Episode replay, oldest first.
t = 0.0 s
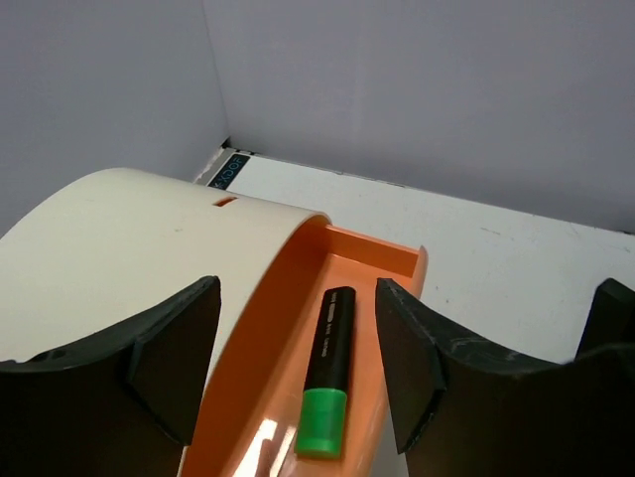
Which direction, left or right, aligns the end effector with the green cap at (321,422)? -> Right
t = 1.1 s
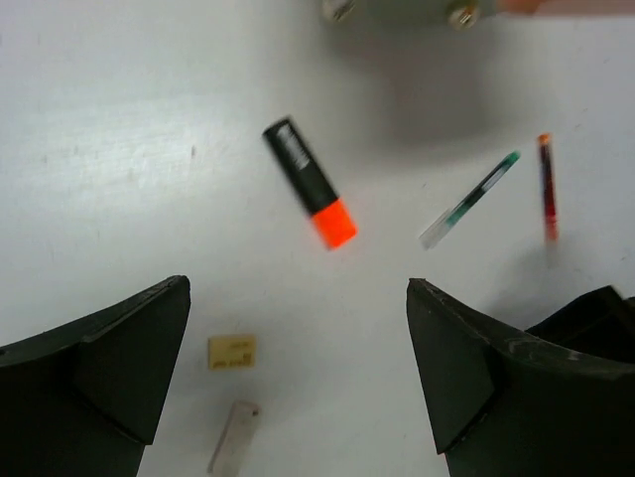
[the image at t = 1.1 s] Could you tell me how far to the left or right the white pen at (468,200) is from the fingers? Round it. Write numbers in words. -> Right by fifteen centimetres
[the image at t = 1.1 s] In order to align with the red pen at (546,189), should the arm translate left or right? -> Right
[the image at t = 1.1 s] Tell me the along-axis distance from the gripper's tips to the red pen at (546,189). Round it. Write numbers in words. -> Twenty-two centimetres
